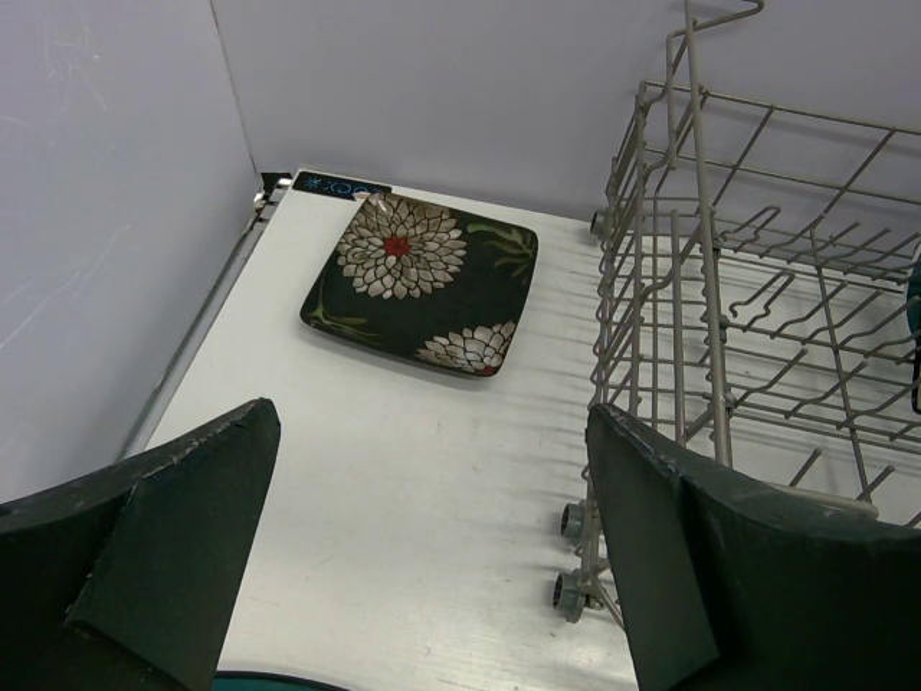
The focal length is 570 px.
The dish rack sits 56.5 cm from the camera.
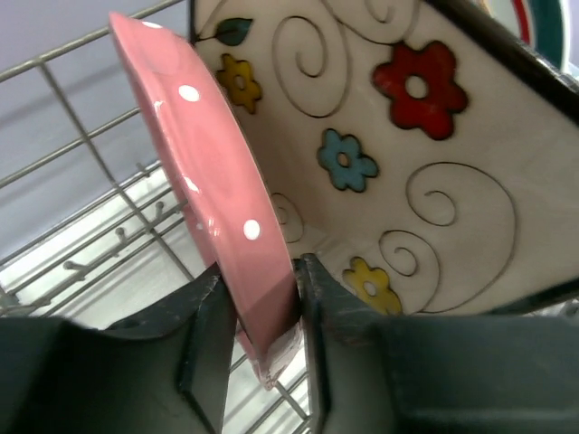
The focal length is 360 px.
The pink dotted plate sits 11.7 cm from the camera.
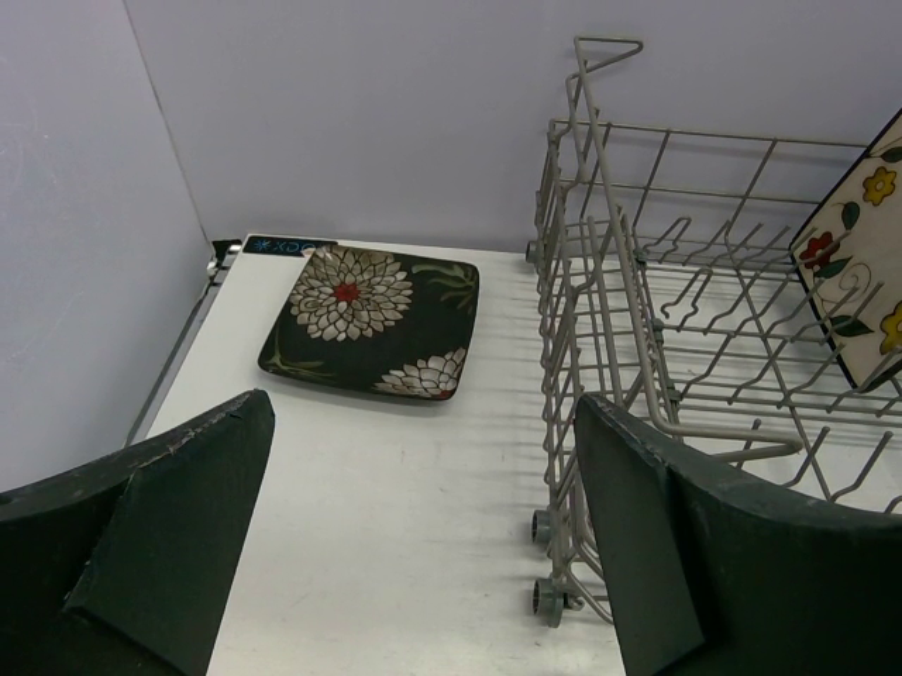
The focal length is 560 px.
The black floral square plate seen at (377, 323) sits 57.3 cm from the camera.
